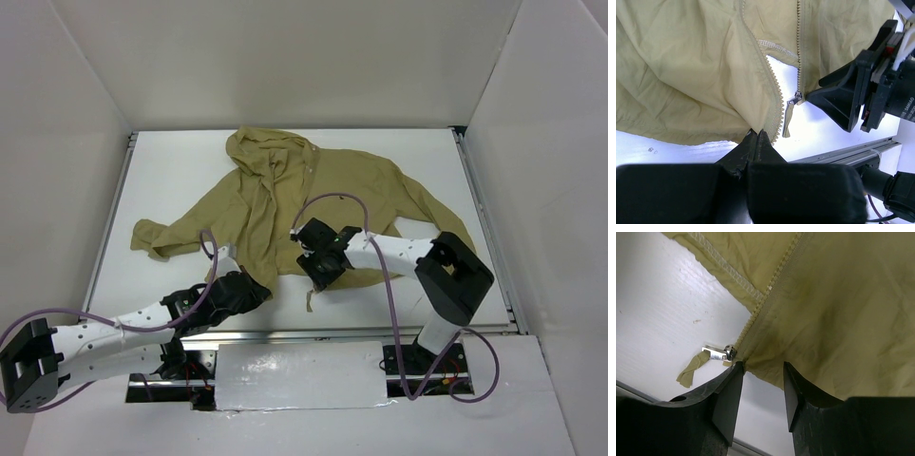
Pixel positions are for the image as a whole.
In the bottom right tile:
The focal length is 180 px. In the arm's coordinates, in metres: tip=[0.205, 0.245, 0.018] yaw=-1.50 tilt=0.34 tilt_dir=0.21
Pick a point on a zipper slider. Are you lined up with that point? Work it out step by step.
Zipper slider: pixel (727, 352)
Going straight down, the gripper lands at: (762, 365)
Offset right in the image: about -0.028 m
Offset up in the image: about 0.010 m
Image right, in the arm's axes = (cos(yaw), sin(yaw)) = (cos(-1.50), sin(-1.50)) = (0.071, -0.997)
Image up, in the arm's axes = (-sin(yaw), cos(yaw)) = (0.997, 0.071)
Move = offset right * image right + offset up * image up = -0.028 * (0.071, -0.997) + 0.010 * (0.997, 0.071) = (0.008, 0.029) m
New position = tip + move = (0.205, 0.245) + (0.008, 0.029) = (0.213, 0.274) m
Distance to move = sqrt(0.008^2 + 0.029^2) = 0.030 m
Lined up (within 0.02 m)? 0.030 >= 0.02, so no
